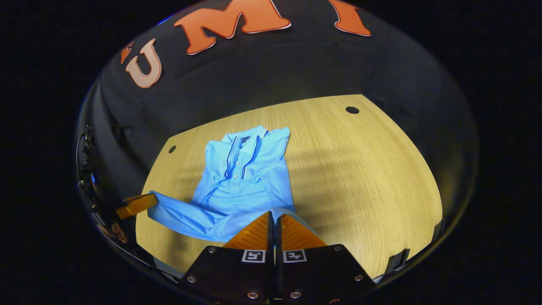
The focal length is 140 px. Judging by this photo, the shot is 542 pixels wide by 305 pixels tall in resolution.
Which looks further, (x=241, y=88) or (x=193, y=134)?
(x=193, y=134)

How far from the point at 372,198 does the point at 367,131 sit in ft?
0.760

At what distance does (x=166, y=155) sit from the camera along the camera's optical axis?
52.1 cm

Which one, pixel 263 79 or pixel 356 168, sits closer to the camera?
pixel 356 168

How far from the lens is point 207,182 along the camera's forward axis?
31.9 cm

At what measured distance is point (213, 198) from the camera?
0.970 ft

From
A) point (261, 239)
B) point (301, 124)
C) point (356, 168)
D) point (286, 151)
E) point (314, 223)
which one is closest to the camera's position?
point (261, 239)

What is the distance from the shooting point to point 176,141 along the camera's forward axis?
1.908 ft

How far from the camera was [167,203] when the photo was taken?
0.194m

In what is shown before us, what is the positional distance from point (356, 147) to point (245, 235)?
335 mm

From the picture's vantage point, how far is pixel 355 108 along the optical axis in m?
0.422

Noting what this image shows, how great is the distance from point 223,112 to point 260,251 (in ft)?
2.025

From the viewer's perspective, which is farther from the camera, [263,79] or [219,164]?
[263,79]

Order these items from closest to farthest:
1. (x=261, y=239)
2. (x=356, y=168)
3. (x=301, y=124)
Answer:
(x=261, y=239), (x=356, y=168), (x=301, y=124)

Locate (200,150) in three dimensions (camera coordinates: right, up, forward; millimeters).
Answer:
(-268, 23, 463)

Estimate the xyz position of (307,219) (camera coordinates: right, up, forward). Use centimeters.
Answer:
(6.6, -13.5, 22.2)

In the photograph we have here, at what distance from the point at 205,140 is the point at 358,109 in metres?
0.624

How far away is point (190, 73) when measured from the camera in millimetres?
349

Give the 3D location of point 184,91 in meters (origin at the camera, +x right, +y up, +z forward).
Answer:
(-0.365, 0.305, 0.422)

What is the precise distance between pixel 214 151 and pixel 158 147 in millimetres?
562

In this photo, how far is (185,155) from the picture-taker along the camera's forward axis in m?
0.470

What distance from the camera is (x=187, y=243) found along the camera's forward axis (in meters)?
0.217

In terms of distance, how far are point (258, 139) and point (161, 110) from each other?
567mm
